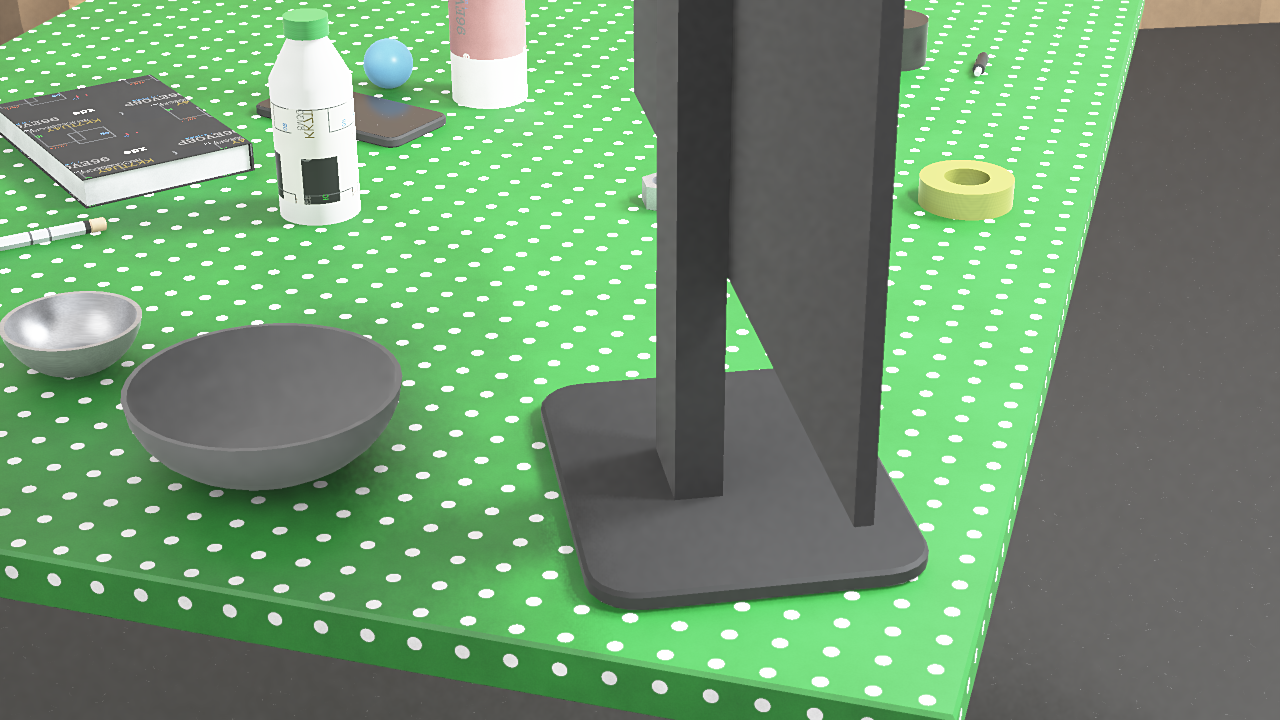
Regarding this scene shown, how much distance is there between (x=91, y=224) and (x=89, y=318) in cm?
16.7

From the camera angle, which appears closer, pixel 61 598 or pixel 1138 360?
pixel 61 598

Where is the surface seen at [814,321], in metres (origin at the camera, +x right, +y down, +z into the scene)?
(0.070, -0.015, 0.798)

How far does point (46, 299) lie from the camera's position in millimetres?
1185

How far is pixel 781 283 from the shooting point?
33.51 inches

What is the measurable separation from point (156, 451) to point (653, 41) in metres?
0.359

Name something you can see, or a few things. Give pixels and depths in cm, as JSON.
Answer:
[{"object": "ball", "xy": [388, 63], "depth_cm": 158.4}, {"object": "plug", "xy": [980, 64], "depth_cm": 163.2}]

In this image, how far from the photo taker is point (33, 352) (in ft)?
3.691

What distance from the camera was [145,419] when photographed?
1.057m

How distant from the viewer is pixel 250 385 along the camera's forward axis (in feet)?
3.646

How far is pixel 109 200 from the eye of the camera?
1.394 metres

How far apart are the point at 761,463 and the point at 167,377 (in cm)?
32.7

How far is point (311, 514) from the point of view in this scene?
1018mm

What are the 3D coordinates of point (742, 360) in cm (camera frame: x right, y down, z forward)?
(6.0, 0.0, 117.3)

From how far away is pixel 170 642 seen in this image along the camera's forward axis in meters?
2.546

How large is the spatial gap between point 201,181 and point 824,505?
0.620 metres

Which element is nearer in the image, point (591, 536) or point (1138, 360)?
point (591, 536)

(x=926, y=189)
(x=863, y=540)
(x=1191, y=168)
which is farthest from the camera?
(x=1191, y=168)
